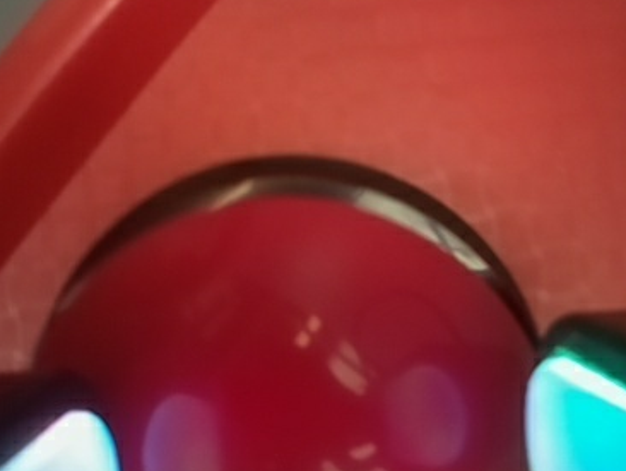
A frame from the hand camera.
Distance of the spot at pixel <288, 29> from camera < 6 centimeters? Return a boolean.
false
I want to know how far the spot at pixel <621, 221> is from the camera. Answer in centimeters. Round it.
10 centimeters
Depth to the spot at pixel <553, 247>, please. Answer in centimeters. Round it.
10 centimeters
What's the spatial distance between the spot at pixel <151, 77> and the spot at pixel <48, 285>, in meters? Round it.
0.04 meters
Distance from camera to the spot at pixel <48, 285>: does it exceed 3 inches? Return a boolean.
true
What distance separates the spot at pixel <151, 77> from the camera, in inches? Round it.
4 inches
